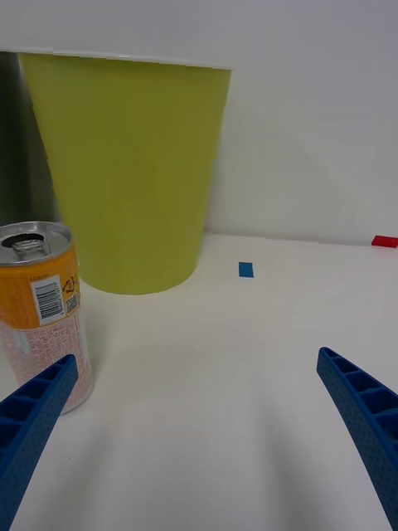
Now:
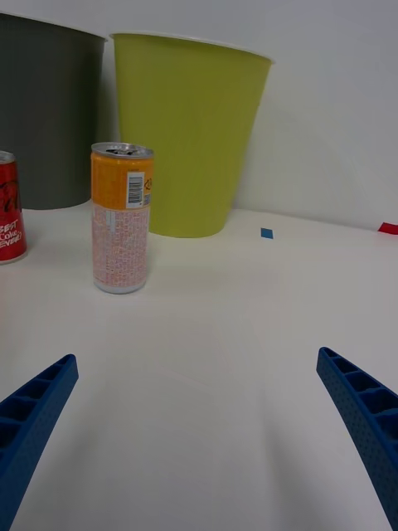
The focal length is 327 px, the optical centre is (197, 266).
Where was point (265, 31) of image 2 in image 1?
[222, 25]
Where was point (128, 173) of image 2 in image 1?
[33, 284]
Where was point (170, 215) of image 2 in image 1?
[125, 271]
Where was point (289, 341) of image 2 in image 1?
[287, 464]
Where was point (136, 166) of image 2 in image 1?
[43, 271]
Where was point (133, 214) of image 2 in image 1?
[53, 329]
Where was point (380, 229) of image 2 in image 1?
[373, 243]
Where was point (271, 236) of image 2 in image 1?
[251, 274]
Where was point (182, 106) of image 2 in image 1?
[119, 144]
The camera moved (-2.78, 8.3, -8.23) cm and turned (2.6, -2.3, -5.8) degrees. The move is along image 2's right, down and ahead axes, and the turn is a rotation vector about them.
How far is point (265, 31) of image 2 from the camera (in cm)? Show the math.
In image 1: (222, 25)
Lens distortion: small
Without the rotation = (222, 25) rotated by (-2.6, 2.3, 5.8) degrees = (257, 50)
Disparity in y = 50 - 31 = 19 px
Pixels from centre = 50 - 266 = -216 px
Depth = (focal length * move down - pixels from centre * move ahead) / disparity = (327 * 8.3 - (-216) * (-8.23)) / 19 = (2714.1 - 1777.68) / 19 = 936.42 / 19 = 49.3 cm
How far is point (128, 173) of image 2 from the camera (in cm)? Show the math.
In image 1: (33, 284)
Lens distortion: small
Without the rotation = (33, 284) rotated by (-2.6, 2.3, 5.8) degrees = (47, 283)
Disparity in y = 283 - 173 = 110 px
Pixels from centre = 283 - 266 = 17 px
Depth = (focal length * move down - pixels from centre * move ahead) / disparity = (327 * 8.3 - 17 * (-8.23)) / 110 = (2714.1 - (-139.91)) / 110 = 2854.01 / 110 = 25.9 cm
